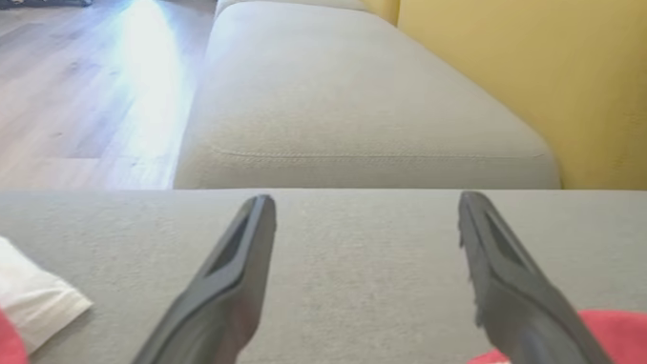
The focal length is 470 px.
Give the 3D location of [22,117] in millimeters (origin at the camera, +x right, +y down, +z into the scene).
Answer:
(-884, -191, 1427)

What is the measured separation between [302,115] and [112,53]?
5.774 feet

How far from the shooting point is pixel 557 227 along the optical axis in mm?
404

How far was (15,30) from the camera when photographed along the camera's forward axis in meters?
2.27

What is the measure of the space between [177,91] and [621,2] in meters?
1.49

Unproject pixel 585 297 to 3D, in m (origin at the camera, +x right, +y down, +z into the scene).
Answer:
(0.186, 0.083, 0.317)

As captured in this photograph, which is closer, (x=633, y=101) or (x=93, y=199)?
(x=93, y=199)

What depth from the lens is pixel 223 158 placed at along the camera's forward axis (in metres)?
0.60

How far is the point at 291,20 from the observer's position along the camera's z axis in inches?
48.30

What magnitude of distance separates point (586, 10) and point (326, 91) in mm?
425

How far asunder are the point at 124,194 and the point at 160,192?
0.03m

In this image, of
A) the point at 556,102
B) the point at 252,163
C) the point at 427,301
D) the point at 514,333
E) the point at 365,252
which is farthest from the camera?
the point at 556,102

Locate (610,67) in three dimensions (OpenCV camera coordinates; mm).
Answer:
(414, -166, 632)

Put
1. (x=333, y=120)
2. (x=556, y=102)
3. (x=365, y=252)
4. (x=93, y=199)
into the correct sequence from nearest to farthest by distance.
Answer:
1. (x=365, y=252)
2. (x=93, y=199)
3. (x=333, y=120)
4. (x=556, y=102)

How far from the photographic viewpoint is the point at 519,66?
854mm

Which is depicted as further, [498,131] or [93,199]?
[498,131]

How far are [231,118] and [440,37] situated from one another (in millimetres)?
780

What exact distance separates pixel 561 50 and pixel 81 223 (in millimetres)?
727

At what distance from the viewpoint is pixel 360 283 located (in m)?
0.32

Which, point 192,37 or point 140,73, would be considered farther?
point 192,37

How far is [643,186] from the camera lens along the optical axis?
0.66 meters

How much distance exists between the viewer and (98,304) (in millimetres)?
299

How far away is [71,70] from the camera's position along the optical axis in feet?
6.03
